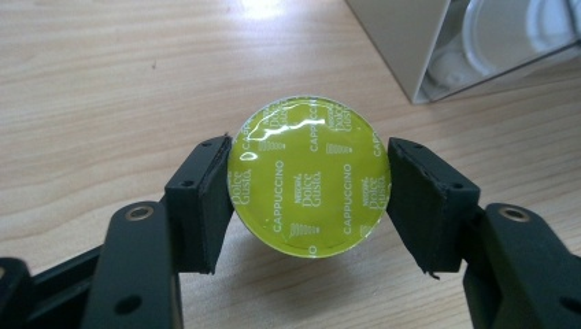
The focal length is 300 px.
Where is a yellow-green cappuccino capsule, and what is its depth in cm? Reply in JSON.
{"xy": [308, 178], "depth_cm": 8.6}
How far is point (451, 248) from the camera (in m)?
0.073
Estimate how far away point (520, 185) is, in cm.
16.3
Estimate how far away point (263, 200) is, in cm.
8.5
